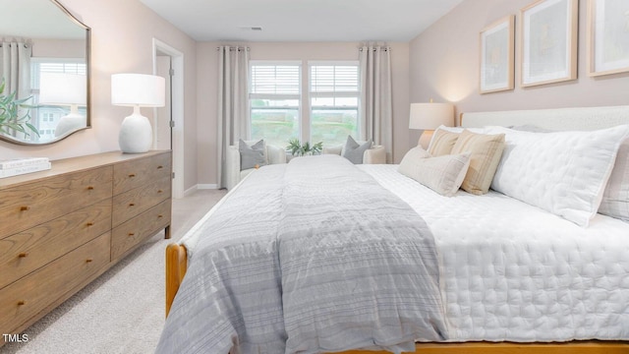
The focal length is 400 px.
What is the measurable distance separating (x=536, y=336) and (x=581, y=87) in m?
1.88

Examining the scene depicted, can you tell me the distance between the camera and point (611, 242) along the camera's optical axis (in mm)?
1431

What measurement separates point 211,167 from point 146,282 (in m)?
4.08

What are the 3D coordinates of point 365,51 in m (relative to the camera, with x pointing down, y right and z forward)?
(-2.00, 0.81, 6.30)

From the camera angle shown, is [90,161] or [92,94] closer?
[90,161]

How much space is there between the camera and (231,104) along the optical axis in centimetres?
640

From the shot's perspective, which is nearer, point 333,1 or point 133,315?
point 133,315

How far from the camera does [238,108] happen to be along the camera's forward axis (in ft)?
21.0

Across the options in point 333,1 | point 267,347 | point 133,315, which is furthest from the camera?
point 333,1

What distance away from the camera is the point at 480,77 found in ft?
13.0

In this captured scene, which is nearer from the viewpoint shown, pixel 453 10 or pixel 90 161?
pixel 90 161

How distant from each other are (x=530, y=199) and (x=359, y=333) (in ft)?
3.78

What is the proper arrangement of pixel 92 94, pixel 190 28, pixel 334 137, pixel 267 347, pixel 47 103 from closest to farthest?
pixel 267 347 < pixel 47 103 < pixel 92 94 < pixel 190 28 < pixel 334 137

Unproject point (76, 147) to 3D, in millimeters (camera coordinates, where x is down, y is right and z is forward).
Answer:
(-237, -1888, 3133)

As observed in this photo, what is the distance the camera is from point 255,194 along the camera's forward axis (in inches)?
80.1

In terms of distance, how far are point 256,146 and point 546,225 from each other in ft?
14.7

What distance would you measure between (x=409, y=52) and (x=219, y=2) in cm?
330

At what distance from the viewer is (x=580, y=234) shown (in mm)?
1466

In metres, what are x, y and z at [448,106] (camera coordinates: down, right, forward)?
(-0.79, 1.52, 4.47)

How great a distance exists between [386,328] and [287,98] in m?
5.60

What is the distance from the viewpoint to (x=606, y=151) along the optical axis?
1.62 meters

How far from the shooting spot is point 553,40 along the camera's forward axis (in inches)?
110

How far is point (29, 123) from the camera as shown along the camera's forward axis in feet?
8.20
